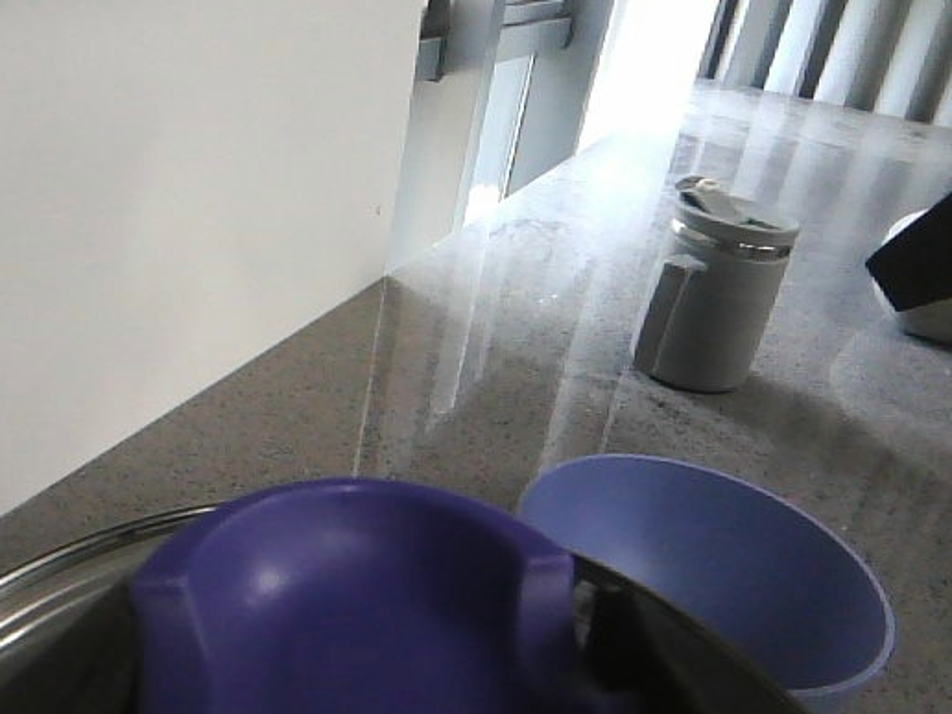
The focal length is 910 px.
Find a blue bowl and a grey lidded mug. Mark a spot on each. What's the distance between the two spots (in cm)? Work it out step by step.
Blue bowl: pixel (731, 552), depth ≈ 43.8 cm
Grey lidded mug: pixel (720, 288), depth ≈ 63.1 cm
Difference in the image plane ≈ 16.2 cm
Depth difference = 63.1 - 43.8 = 19.3 cm
Straight-line distance = sqrt(difference in the image plane^2 + depth difference^2) = sqrt(16.2^2 + 19.3^2) = 25.2 cm
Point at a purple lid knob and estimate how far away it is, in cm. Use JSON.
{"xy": [380, 648], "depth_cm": 10.7}
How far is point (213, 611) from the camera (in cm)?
10.4
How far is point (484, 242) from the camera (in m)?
0.897
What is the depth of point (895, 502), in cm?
57.2
